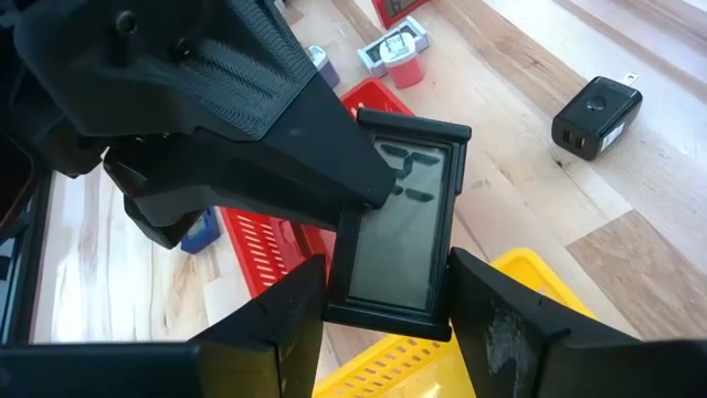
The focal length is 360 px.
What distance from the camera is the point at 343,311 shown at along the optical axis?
0.311 ft

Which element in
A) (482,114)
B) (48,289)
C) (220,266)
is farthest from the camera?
(48,289)

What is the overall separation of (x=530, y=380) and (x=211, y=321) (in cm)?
29.1

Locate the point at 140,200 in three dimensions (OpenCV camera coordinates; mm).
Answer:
(-76, -1, 126)

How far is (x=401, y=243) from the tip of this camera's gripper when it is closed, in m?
0.012

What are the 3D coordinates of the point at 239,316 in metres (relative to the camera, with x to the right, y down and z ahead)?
(-0.022, 0.021, 0.066)

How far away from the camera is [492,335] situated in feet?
0.249

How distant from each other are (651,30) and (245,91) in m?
0.313

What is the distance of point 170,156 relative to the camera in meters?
0.125

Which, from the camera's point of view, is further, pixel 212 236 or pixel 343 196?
pixel 212 236

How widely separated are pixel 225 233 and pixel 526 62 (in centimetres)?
30.1

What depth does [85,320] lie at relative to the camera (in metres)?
0.361

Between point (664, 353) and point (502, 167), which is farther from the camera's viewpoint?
point (502, 167)

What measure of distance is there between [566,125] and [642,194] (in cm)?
6.1

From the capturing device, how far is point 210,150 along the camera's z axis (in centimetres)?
12.3

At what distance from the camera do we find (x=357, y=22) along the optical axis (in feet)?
1.294

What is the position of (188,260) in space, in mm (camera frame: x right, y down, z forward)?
(-160, 55, 341)

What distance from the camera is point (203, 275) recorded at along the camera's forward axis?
32.5 cm

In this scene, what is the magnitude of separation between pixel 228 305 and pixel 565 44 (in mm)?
347

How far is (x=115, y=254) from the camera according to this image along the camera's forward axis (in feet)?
1.267

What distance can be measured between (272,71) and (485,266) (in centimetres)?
7.4

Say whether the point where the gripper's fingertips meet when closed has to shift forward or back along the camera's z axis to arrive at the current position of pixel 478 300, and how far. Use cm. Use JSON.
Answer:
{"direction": "back", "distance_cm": 2.8}

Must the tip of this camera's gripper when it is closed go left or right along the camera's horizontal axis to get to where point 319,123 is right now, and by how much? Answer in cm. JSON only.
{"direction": "left", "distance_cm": 2.0}

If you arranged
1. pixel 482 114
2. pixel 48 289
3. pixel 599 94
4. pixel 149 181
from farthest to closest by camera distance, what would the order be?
pixel 48 289 → pixel 482 114 → pixel 599 94 → pixel 149 181

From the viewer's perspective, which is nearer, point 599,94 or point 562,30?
point 599,94

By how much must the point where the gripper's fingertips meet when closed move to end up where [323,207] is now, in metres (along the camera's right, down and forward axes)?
(-0.021, -0.017, 0.007)

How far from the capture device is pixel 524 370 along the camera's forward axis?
2.53 inches
